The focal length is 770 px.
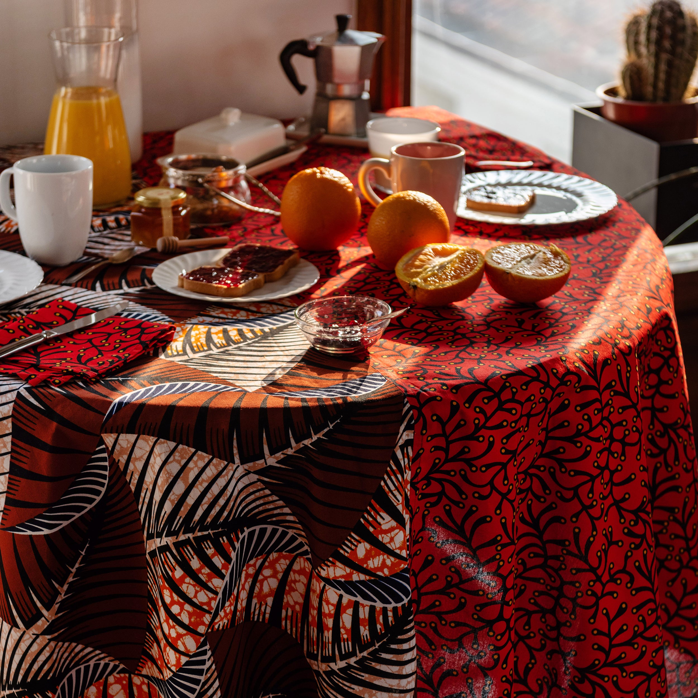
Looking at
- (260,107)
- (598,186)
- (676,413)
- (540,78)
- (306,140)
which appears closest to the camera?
(676,413)

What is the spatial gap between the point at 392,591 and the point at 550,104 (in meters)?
4.10

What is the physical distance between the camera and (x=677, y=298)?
6.06 feet

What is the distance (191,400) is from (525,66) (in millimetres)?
4432

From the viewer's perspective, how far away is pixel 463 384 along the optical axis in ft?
2.39

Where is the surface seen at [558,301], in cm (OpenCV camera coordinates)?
(25, -6, 93)

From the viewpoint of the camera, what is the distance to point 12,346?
2.54 feet

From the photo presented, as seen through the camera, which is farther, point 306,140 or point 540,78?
point 540,78

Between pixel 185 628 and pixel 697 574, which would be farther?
pixel 697 574

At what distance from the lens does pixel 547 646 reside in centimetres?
85

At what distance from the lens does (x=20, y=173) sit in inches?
37.8

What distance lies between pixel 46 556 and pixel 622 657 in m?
0.62

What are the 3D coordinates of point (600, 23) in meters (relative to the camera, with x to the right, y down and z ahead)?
(1.28, -1.66, 3.91)

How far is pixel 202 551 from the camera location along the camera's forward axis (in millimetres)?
704

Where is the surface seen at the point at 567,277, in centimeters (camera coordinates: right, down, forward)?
(26, -8, 91)

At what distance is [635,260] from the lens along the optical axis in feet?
3.40

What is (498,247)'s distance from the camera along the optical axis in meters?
0.96

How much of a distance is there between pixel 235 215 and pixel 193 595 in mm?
669

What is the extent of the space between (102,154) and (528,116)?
3.54m

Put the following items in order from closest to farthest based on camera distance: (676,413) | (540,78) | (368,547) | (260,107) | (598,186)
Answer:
(368,547), (676,413), (598,186), (260,107), (540,78)

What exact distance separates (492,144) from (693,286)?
679mm

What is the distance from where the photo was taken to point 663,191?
7.16 ft
